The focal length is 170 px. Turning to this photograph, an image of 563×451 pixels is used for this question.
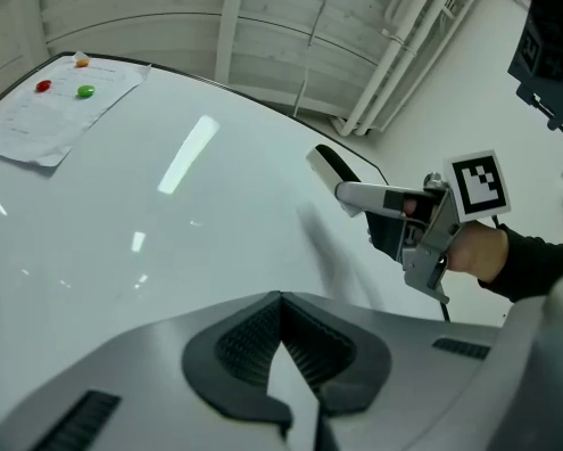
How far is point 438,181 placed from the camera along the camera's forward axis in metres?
0.14

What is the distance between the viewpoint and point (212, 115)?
0.866ft

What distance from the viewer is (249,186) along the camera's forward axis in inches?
9.39

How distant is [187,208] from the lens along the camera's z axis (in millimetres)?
172

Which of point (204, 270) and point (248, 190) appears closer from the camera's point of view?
point (204, 270)

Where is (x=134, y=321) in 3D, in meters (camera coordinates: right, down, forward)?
(-0.116, 0.080, 0.104)

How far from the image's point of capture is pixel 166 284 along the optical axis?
13.1 centimetres

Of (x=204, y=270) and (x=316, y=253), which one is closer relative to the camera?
(x=204, y=270)

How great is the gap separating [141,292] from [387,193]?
9.90 inches

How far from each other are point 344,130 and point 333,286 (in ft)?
5.52

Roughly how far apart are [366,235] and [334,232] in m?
0.12

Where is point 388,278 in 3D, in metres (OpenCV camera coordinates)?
(0.237, 0.121, 0.342)

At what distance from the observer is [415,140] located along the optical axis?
1225 mm

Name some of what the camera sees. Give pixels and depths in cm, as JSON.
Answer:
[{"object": "eraser", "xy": [328, 165], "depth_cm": 21.6}]

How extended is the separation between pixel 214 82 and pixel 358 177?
511 mm

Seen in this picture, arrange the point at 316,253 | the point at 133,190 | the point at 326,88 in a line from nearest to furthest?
1. the point at 133,190
2. the point at 316,253
3. the point at 326,88

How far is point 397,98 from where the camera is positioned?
1250 millimetres

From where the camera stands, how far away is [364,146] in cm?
160.0
